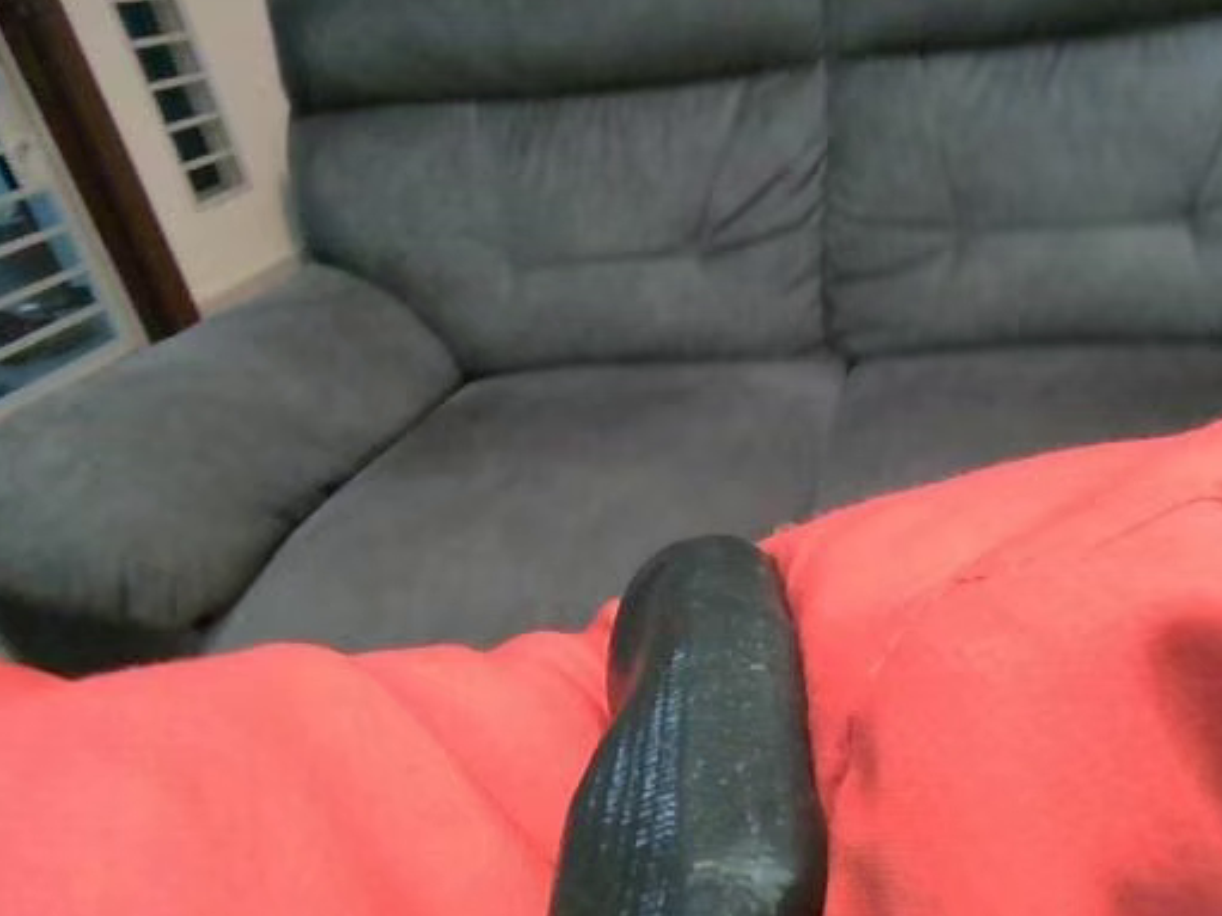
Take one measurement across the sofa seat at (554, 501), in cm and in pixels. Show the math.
Physical size ~ 48.0 cm
Edge pixels: (293, 536), (817, 467)
Size in the image = sqrt((817 - 293)**2 + (536 - 467)**2) = 529 px
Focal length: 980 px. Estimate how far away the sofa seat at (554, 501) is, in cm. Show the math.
Distance = focal length * physical size / size in the image = 980 * 48.0 / 529 = 88.9 cm
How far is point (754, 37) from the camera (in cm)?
103.8
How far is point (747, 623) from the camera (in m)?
0.072
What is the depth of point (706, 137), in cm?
107.8
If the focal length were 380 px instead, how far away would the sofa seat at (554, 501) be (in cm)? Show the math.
Distance = focal length * physical size / size in the image = 380 * 48.0 / 529 = 34.5 cm
